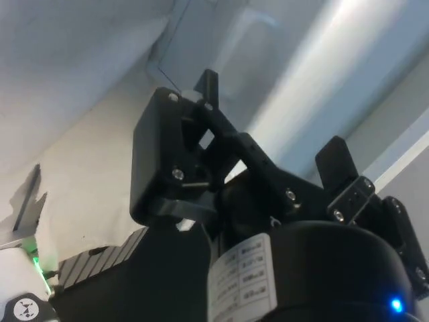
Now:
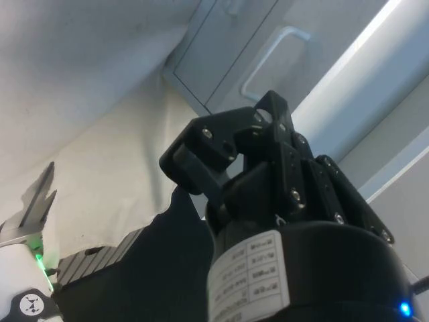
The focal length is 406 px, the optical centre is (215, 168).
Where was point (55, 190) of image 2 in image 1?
[46, 193]
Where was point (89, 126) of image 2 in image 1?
[72, 126]
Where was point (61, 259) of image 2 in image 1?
[63, 261]
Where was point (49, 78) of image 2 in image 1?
[21, 79]
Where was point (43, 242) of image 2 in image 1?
[38, 245]
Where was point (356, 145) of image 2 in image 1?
[347, 136]
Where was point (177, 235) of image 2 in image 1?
[184, 232]
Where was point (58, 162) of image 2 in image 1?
[44, 163]
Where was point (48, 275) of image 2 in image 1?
[47, 278]
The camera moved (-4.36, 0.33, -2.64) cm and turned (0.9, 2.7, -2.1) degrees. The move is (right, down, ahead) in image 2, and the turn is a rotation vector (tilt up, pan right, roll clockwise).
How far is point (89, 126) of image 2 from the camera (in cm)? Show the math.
Same point in image 1: (72, 126)
Lens distortion: small
Corrected for the turn = (72, 126) rotated by (-0.9, -2.7, 2.1) degrees = (52, 126)
Shift in x = 52 - 89 = -37 px
Pixels from centre = 52 - 215 = -163 px
Depth = (focal length * move right - pixels from centre * move ahead) / shift = (406 * (-4.36) - (-163) * (-2.64)) / (-37) = (-1770.16 - 430.32) / (-37) = -2200.48 / (-37) = 59.5 cm
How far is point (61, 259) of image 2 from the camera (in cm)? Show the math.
Same point in image 1: (63, 261)
Lens distortion: small
Corrected for the turn = (63, 261) rotated by (-0.9, -2.7, 2.1) degrees = (37, 263)
Shift in x = 37 - 61 = -24 px
Pixels from centre = 37 - 215 = -178 px
Depth = (focal length * move right - pixels from centre * move ahead) / shift = (406 * (-4.36) - (-178) * (-2.64)) / (-24) = (-1770.16 - 469.92) / (-24) = -2240.08 / (-24) = 93.3 cm
